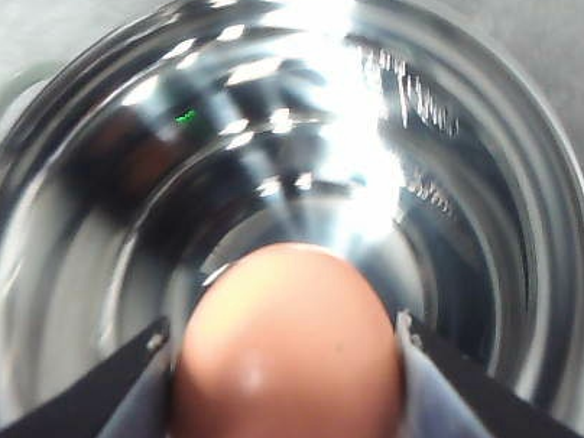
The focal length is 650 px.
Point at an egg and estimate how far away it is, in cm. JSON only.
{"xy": [289, 376], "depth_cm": 10.4}
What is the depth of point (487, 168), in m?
0.26
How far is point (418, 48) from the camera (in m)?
0.26
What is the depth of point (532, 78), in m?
0.38
